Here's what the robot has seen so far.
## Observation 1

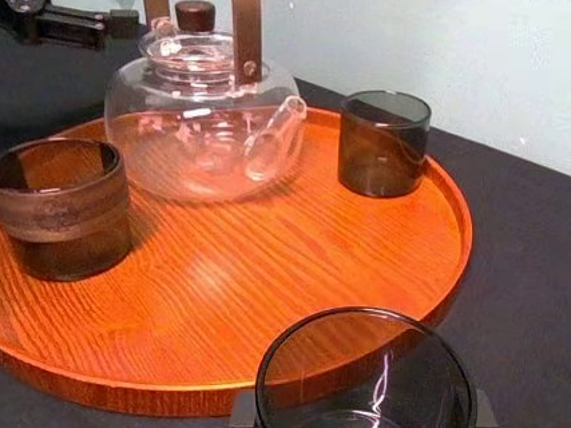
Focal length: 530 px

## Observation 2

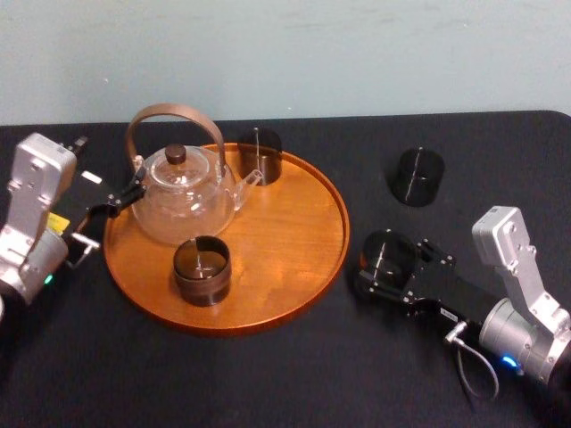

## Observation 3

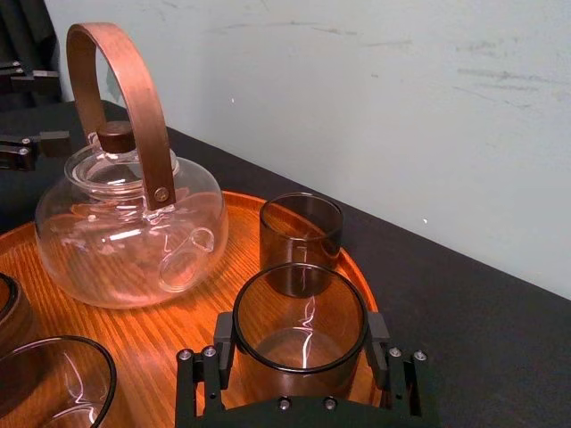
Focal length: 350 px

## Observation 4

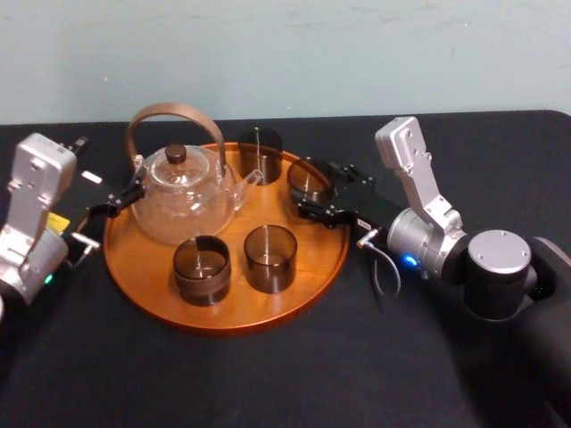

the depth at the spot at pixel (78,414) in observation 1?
23.6 centimetres.

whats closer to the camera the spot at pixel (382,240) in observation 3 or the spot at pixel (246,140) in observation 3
The spot at pixel (382,240) in observation 3.

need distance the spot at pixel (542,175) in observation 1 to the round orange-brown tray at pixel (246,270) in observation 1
27.3 centimetres.

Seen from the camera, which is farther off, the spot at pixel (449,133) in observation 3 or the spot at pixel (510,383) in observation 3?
The spot at pixel (449,133) in observation 3.

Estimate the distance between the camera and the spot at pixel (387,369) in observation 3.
15.1 centimetres.

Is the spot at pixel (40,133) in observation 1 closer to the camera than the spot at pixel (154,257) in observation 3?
No.

